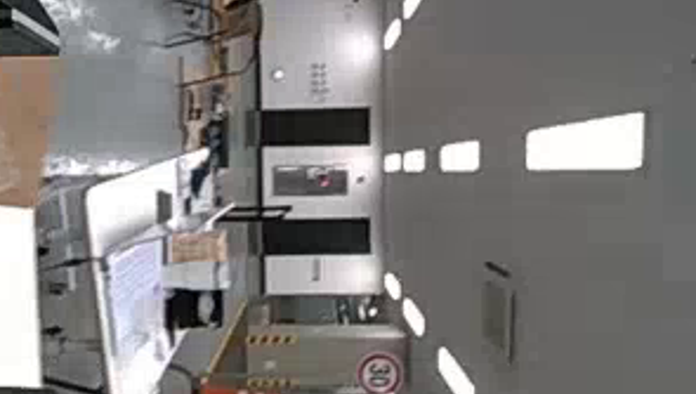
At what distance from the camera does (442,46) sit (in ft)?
20.700

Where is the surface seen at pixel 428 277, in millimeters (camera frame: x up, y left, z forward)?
(-1080, -1048, 6907)

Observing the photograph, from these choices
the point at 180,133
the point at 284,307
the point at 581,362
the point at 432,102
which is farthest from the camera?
the point at 284,307

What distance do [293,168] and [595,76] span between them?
790.8 cm

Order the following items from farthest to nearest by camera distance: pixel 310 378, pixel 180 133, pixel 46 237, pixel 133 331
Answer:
pixel 310 378 → pixel 180 133 → pixel 46 237 → pixel 133 331

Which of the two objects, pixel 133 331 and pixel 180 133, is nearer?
pixel 133 331

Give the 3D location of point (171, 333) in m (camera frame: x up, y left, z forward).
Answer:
(-0.417, 0.538, 1.487)

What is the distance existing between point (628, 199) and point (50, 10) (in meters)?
2.888

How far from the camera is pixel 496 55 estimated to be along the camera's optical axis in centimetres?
452.2

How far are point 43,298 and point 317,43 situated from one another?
9025 millimetres

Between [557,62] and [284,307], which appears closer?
[557,62]

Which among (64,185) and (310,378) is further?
(310,378)

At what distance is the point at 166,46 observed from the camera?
4018 mm

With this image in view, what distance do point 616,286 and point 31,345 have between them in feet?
9.167

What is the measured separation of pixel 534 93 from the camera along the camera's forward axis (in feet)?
12.398

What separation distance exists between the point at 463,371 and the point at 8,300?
17.472 feet

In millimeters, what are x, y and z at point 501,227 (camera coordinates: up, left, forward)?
(-261, -1253, 4364)

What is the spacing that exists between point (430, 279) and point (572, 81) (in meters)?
3.891

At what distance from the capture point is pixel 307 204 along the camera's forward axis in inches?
415.58

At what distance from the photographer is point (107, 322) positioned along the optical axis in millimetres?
1036

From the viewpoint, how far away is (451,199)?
19.225ft

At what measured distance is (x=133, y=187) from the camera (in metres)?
1.233

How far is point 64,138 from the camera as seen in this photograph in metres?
2.342
